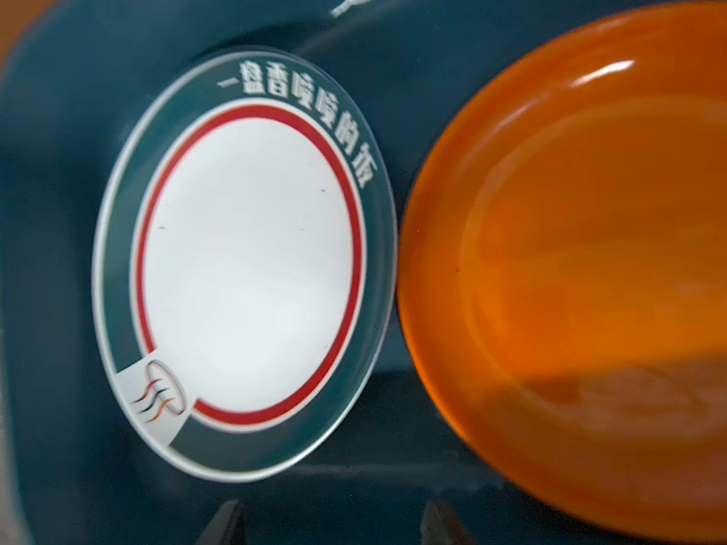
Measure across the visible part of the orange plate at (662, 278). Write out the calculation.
Real span ≈ 15.0 cm
Opposite edges: (662, 6), (662, 538)
Span in the image = 538 − 6 = 532 px
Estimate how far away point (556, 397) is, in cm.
14.5
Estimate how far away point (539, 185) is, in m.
0.150
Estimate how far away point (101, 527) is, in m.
0.203
